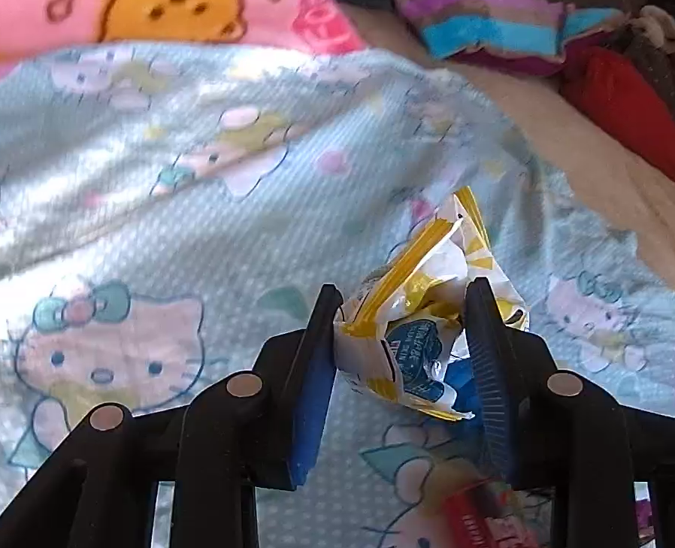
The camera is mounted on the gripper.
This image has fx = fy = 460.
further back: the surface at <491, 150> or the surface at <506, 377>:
surface at <491, 150>
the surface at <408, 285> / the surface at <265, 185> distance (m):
0.21
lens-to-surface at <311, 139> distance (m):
0.34
